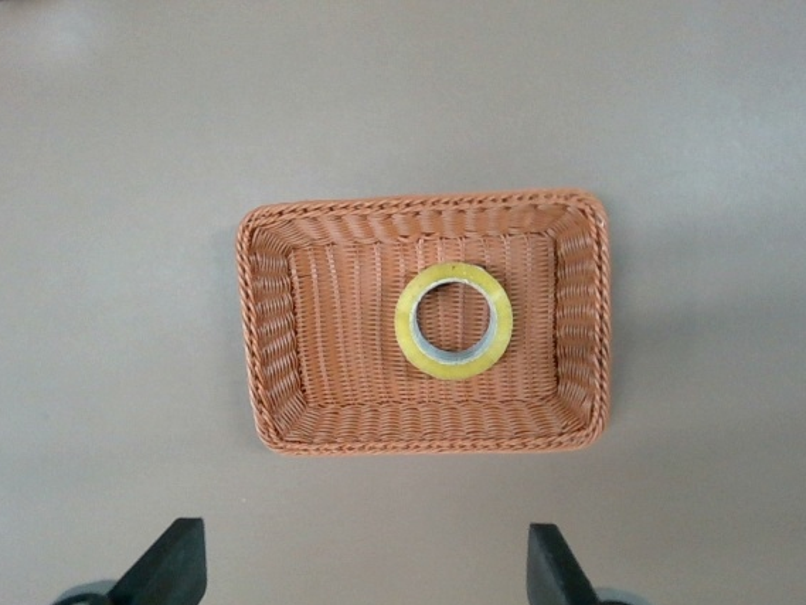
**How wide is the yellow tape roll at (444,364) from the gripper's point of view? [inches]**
The real-world width of the yellow tape roll at (444,364) is close to 4.4 inches.

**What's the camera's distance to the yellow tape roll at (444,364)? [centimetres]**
The yellow tape roll at (444,364) has a depth from the camera of 53.8 centimetres.

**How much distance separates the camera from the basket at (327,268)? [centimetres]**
The distance from the camera to the basket at (327,268) is 57.4 centimetres.

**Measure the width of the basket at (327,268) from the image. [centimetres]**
Side to side, the width of the basket at (327,268) is about 24.4 centimetres.

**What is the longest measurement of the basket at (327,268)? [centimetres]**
A ruler laid along the basket at (327,268) would read about 34.6 centimetres.

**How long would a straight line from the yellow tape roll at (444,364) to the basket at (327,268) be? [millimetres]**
The Euclidean distance from the yellow tape roll at (444,364) to the basket at (327,268) measures 159 millimetres.

